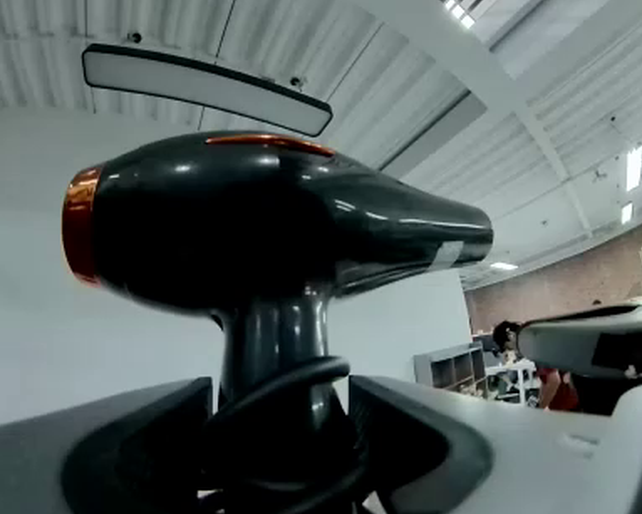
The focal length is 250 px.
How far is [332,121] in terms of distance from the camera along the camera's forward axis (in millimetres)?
1616

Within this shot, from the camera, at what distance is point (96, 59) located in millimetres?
578

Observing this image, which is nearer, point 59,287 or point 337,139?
point 59,287

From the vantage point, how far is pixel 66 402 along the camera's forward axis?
62.3cm

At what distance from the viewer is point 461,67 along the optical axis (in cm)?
105.6

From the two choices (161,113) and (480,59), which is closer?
(480,59)

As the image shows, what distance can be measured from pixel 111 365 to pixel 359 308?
1.422 meters

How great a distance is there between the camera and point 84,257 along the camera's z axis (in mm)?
72

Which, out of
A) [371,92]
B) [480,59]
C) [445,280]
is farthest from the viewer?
[445,280]

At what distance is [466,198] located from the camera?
2.606 metres

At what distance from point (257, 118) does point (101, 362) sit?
1303 millimetres

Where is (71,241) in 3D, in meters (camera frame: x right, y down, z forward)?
(-0.096, -0.006, 0.070)

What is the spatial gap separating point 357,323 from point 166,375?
1.143 m

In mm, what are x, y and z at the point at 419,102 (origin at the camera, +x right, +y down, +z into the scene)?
(686, -1030, 1528)

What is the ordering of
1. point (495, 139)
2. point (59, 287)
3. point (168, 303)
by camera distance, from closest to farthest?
point (168, 303)
point (59, 287)
point (495, 139)

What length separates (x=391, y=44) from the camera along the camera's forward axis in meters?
1.128

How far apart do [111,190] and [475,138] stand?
226.1 cm

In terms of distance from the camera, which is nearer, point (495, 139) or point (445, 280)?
point (495, 139)

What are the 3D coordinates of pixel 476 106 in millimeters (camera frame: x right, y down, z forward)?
(1073, -1005, 1458)

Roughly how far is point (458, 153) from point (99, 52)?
232.5 cm

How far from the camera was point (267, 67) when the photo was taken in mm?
1166

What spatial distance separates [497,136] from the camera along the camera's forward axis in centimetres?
170.7

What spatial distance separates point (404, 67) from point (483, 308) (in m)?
6.002
